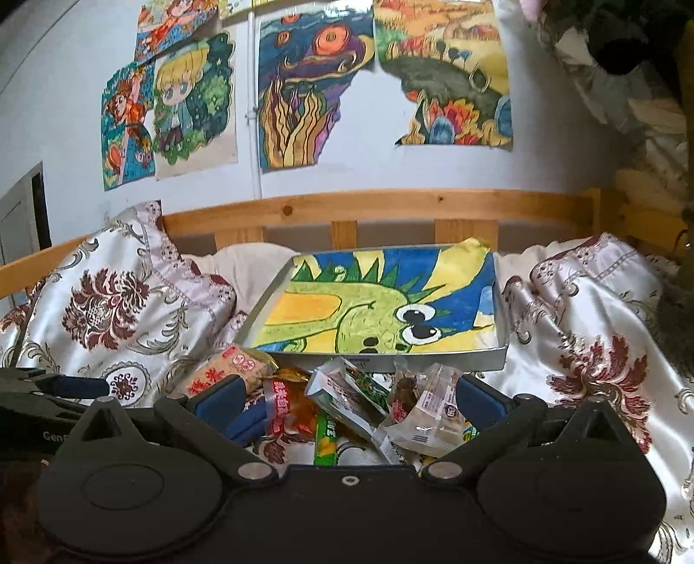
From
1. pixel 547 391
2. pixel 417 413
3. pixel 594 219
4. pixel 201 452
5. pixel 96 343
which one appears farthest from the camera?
pixel 594 219

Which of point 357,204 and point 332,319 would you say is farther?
point 357,204

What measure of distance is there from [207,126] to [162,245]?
0.293 m

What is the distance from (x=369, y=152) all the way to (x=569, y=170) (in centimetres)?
41.3

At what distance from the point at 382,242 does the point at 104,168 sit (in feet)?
2.794

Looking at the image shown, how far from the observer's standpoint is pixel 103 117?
2.108ft

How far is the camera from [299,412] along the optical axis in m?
0.290

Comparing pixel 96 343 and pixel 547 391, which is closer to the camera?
pixel 547 391

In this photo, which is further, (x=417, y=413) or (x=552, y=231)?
(x=552, y=231)

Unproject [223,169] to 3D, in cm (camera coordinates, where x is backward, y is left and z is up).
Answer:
(-64.6, 28.5, 29.1)

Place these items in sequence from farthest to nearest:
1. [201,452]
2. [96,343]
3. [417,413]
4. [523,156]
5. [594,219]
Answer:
[523,156] → [594,219] → [96,343] → [417,413] → [201,452]

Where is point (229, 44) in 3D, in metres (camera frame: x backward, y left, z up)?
(-0.533, 0.278, 0.587)

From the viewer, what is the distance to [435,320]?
1.384 ft

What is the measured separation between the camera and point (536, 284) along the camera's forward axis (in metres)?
0.386

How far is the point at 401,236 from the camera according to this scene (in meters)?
0.574

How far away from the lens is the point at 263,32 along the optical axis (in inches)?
20.29

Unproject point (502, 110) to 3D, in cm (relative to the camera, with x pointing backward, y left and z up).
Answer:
(-50.2, -29.5, 36.8)

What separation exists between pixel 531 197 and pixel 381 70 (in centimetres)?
37.4

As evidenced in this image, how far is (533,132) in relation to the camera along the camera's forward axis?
1.649 ft

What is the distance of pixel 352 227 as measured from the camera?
57.8 centimetres

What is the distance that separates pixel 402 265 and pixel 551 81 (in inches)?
19.94

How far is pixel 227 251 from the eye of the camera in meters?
0.594

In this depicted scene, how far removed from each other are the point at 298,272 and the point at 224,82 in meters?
0.480
